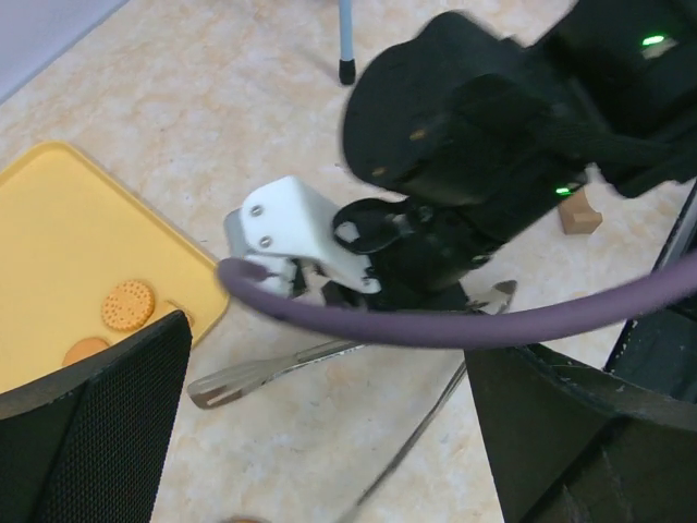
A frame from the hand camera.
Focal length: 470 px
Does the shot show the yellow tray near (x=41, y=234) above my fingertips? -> Yes.
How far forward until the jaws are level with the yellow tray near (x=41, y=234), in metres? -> 0.247m.
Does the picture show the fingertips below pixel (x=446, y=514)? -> No.
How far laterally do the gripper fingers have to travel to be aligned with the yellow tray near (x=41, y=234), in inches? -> 11.4in to the left.
